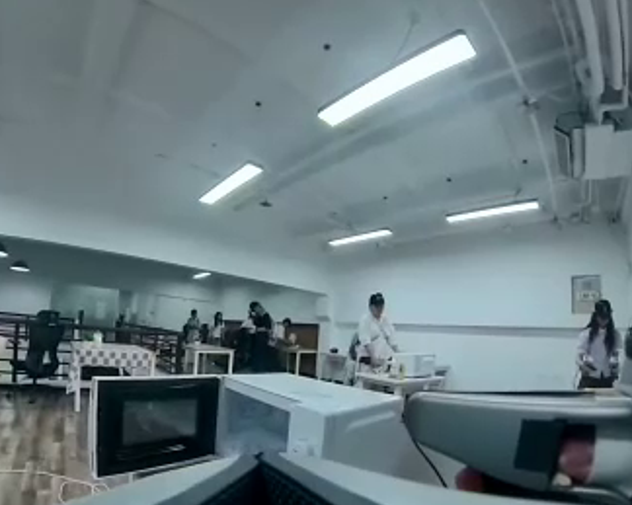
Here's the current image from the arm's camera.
Operator: What's the depth to the spot at pixel 258,211?
Robot: 18.2 feet
Operator: Taking the spot at pixel 237,398 as the reference, how far behind it is the spot at pixel 393,104 in depth?
Robot: 7.8 feet
Operator: Camera distance of the spot at pixel 379,242?
Robot: 20.6 feet
